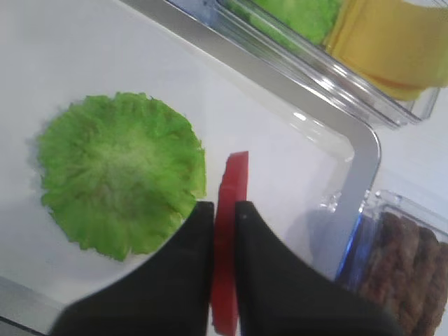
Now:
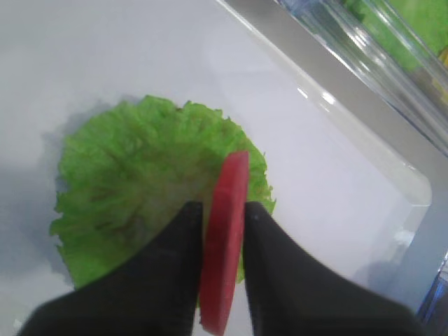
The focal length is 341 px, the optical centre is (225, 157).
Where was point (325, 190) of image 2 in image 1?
[257, 154]
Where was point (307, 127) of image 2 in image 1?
[235, 106]
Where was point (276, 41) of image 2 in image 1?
[200, 45]
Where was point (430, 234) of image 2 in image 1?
[354, 181]
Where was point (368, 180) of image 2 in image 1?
[294, 143]
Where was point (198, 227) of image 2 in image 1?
on the gripper
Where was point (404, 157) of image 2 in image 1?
[322, 122]
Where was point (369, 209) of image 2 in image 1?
[298, 167]
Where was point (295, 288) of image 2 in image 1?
on the gripper
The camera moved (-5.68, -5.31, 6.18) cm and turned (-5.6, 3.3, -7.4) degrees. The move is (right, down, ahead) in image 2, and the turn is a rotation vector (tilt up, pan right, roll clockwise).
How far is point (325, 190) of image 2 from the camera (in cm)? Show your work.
Match in image 1: (257, 154)
Lens distortion: small
Corrected for the turn = (257, 154) rotated by (5.6, -3.3, 7.4) degrees = (240, 124)
Shift in x = 240 - 325 = -85 px
Pixels from centre = 240 - 225 = 15 px
Depth = (focal length · move right - pixels from centre · move ahead) / shift = (341 · (-5.68) - 15 · 6.18) / (-85) = (-1936.88 - 92.7) / (-85) = -2029.58 / (-85) = 23.9 cm
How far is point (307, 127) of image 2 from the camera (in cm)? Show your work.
Match in image 1: (235, 106)
Lens distortion: small
Corrected for the turn = (235, 106) rotated by (5.6, -3.3, 7.4) degrees = (224, 72)
Shift in x = 224 - 307 = -83 px
Pixels from centre = 224 - 225 = -1 px
Depth = (focal length · move right - pixels from centre · move ahead) / shift = (341 · (-5.68) - (-1) · 6.18) / (-83) = (-1936.88 - (-6.18)) / (-83) = -1930.7 / (-83) = 23.3 cm
